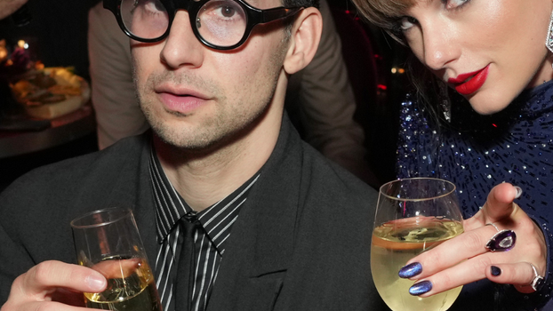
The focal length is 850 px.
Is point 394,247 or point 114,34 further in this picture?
point 114,34

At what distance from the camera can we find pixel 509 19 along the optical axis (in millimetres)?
1456

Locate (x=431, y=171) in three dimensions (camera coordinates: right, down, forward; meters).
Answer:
(0.34, 0.04, 1.84)

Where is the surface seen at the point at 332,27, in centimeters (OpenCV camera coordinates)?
(22, -50, 331)

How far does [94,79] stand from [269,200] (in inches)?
77.7

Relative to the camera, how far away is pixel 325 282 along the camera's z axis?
1.56 meters

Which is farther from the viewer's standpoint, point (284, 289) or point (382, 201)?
point (284, 289)

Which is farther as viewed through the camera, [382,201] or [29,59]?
[29,59]

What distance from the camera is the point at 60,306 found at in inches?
46.2

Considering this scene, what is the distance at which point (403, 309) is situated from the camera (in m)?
1.17

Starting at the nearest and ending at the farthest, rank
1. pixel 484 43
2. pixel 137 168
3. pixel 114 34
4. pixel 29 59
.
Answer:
pixel 484 43 < pixel 137 168 < pixel 114 34 < pixel 29 59

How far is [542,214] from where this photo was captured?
1.62 metres

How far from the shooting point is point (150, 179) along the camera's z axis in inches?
69.0

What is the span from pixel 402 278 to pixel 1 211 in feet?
2.88

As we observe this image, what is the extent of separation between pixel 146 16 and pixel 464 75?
0.60 metres

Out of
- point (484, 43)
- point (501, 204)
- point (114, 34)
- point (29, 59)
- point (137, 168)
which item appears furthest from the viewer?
point (29, 59)

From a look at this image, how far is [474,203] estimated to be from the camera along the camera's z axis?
1741 millimetres

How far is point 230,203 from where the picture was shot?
1696mm

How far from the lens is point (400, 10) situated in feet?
5.07

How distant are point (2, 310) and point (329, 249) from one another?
59 cm

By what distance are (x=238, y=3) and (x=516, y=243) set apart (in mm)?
734

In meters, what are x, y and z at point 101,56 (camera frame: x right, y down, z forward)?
(-0.67, -0.38, 3.38)

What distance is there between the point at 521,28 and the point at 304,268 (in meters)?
0.58
